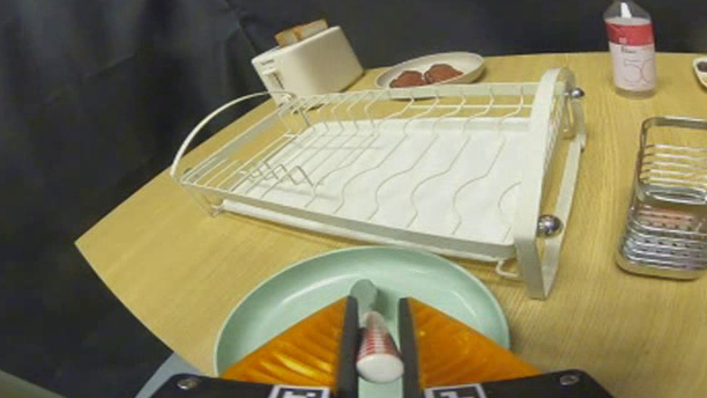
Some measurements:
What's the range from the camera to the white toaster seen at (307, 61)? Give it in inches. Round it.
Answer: 25 in
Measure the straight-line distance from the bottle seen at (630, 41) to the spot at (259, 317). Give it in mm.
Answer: 507 mm
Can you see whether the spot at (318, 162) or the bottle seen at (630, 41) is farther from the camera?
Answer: the spot at (318, 162)
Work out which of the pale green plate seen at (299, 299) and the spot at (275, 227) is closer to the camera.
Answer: the pale green plate seen at (299, 299)
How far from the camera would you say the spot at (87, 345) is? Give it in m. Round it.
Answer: 0.94 m
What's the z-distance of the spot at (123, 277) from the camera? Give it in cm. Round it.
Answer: 45 cm
